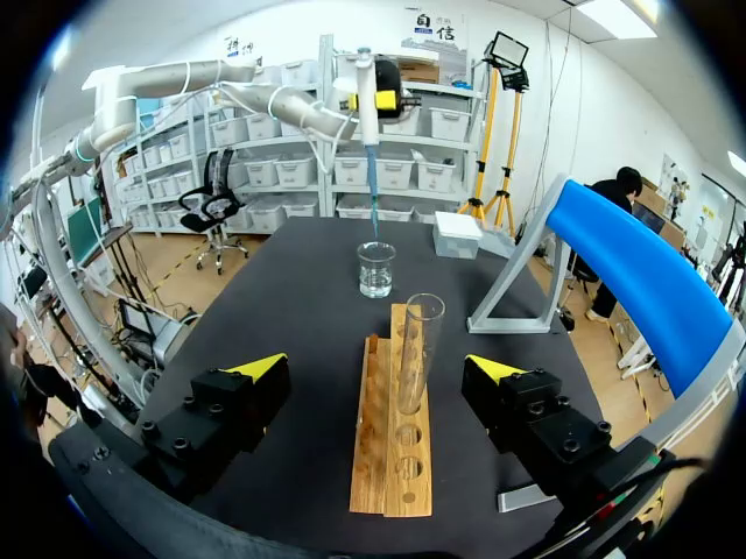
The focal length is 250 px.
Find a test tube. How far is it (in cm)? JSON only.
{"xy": [426, 309], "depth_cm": 13.3}
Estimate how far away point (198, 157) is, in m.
1.755
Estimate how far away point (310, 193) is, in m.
2.190
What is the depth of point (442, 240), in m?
0.552
